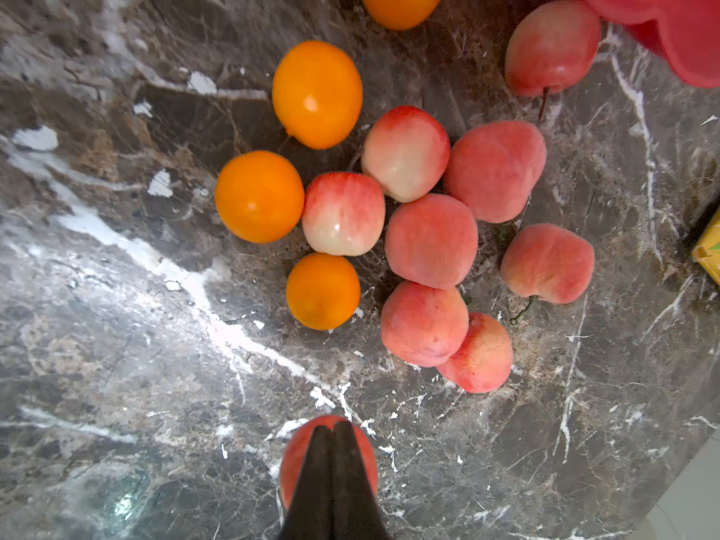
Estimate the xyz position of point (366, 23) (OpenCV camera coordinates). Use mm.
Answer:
(2, -96, 127)

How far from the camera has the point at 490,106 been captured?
0.537ft

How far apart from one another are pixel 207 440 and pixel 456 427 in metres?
0.172

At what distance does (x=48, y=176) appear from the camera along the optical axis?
98 millimetres

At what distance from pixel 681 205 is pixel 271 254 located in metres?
0.315

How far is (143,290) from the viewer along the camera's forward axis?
121 millimetres

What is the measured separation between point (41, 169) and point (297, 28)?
106 mm

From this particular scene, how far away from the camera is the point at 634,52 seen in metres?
0.192

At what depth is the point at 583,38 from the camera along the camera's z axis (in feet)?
0.437

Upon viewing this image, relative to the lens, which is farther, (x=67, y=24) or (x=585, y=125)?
(x=585, y=125)

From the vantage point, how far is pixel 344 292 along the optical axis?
5.14 inches

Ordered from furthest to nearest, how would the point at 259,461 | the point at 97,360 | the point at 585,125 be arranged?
the point at 585,125 → the point at 259,461 → the point at 97,360

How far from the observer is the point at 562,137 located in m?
0.190

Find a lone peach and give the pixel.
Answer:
[295,460]

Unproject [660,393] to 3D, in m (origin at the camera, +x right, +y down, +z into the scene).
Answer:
(0.311, 0.121, 0.348)

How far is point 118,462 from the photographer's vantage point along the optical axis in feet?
0.454

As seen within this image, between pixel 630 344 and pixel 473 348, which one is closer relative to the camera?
pixel 473 348

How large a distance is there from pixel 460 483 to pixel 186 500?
20.7cm
